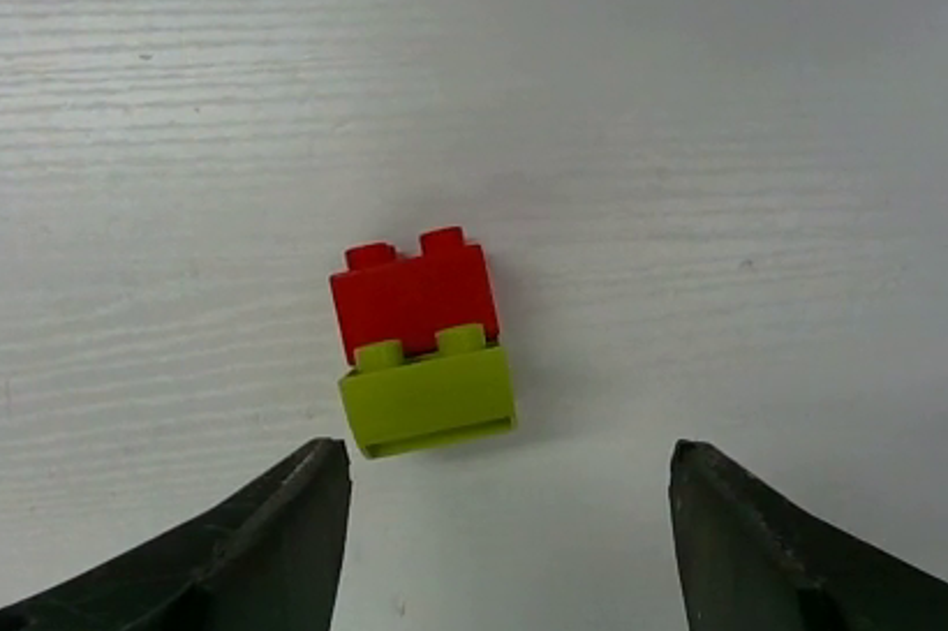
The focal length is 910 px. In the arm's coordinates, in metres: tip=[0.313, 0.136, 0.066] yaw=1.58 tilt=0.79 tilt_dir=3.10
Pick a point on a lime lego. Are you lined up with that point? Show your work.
Lime lego: at (433, 394)
Spot straight below the gripper: (502, 432)
Gap right in the image ≈ -0.013 m
Gap up in the image ≈ 0.008 m
Image right, in the arm's axes = (cos(yaw), sin(yaw)) = (cos(1.58), sin(1.58)) = (-0.009, 1.000)
Image up, in the arm's axes = (-sin(yaw), cos(yaw)) = (-1.000, -0.009)
Move = gap right * image right + gap up * image up = -0.013 * (-0.009, 1.000) + 0.008 * (-1.000, -0.009) = (-0.008, -0.013) m
Goal = tip + move = (0.313, 0.136) + (-0.008, -0.013) = (0.305, 0.123) m
Length of the move = sqrt((-0.008)^2 + (-0.013)^2) = 0.015 m
Lined up (within 0.02 m)? 0.015 < 0.02, so yes
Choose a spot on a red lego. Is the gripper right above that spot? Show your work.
Red lego: at (415, 299)
Spot straight below the gripper: (502, 432)
Gap right in the image ≈ -0.017 m
Gap up in the image ≈ 0.026 m
Image right, in the arm's axes = (cos(yaw), sin(yaw)) = (cos(1.58), sin(1.58)) = (-0.009, 1.000)
Image up, in the arm's axes = (-sin(yaw), cos(yaw)) = (-1.000, -0.009)
Move = gap right * image right + gap up * image up = -0.017 * (-0.009, 1.000) + 0.026 * (-1.000, -0.009) = (-0.026, -0.017) m
Goal = tip + move = (0.313, 0.136) + (-0.026, -0.017) = (0.287, 0.119) m
Length of the move = sqrt((-0.026)^2 + (-0.017)^2) = 0.031 m
Lined up (within 0.02 m)? 0.031 >= 0.02, so no
